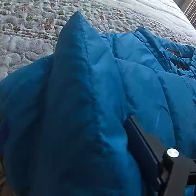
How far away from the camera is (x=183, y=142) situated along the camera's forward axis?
16.5 centimetres

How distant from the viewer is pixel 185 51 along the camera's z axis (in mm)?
352

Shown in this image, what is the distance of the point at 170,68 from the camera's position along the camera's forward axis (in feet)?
0.913

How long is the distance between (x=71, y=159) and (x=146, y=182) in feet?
0.140

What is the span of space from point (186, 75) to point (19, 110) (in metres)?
0.293

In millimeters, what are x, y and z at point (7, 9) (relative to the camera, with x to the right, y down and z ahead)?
(-151, -150, 232)

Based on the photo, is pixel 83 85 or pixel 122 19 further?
pixel 122 19

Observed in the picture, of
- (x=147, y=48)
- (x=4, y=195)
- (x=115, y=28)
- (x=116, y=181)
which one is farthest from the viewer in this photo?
(x=115, y=28)

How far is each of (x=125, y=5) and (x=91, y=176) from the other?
43.1cm

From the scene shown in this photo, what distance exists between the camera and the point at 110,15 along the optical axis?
1.092 feet

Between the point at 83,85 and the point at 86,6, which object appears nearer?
the point at 83,85

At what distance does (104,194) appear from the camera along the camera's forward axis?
75 millimetres

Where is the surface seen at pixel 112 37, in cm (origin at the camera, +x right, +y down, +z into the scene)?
(2.5, -9.3, 25.5)

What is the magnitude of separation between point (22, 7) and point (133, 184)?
29.9 cm

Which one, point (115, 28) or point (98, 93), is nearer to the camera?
point (98, 93)

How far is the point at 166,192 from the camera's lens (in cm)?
5.7

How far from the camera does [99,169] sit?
0.262ft

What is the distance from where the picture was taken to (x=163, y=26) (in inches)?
16.09

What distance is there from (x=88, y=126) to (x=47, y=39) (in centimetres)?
19.3

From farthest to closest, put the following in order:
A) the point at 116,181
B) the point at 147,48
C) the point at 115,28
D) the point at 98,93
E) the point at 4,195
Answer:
the point at 115,28, the point at 147,48, the point at 4,195, the point at 98,93, the point at 116,181

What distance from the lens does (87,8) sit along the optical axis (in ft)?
1.027

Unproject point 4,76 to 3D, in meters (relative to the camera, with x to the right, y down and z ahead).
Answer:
(-0.111, -0.024, 0.180)

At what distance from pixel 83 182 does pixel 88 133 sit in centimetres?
2.6
